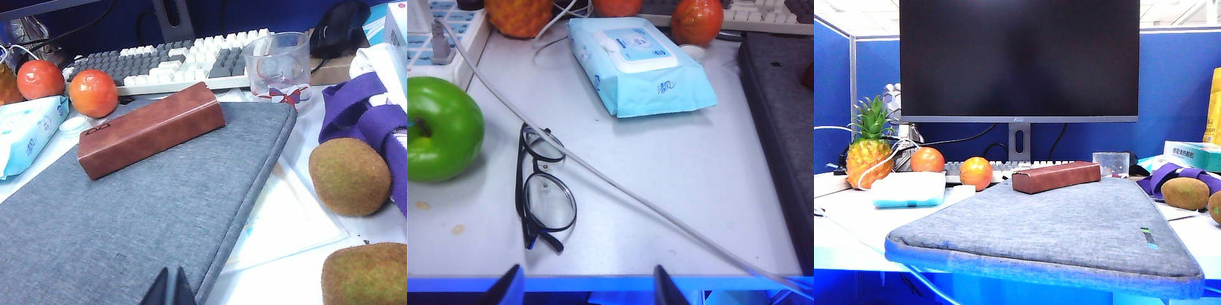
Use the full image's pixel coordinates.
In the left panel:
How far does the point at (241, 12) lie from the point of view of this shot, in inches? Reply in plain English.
The camera is 24.0 inches from the point at (241, 12).
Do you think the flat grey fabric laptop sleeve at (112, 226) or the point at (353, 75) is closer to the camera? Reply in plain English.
Pretty sure it's the flat grey fabric laptop sleeve at (112, 226).
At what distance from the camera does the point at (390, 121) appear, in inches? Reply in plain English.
10.6 inches or so.
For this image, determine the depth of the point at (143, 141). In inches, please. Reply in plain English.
It's roughly 13.8 inches from the lens.
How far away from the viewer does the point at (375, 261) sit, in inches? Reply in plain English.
Somewhere near 7.4 inches.
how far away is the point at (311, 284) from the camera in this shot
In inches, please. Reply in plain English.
It's about 9.4 inches away.
